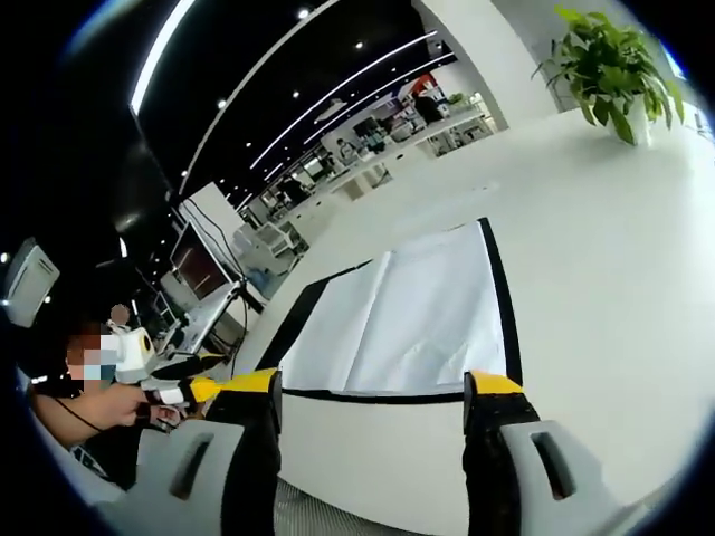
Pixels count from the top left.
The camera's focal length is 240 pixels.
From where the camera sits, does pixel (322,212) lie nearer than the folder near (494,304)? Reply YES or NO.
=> NO.
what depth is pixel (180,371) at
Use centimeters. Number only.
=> 25.1
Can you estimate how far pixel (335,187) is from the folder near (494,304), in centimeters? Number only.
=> 277.6
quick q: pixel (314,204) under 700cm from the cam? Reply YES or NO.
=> YES.
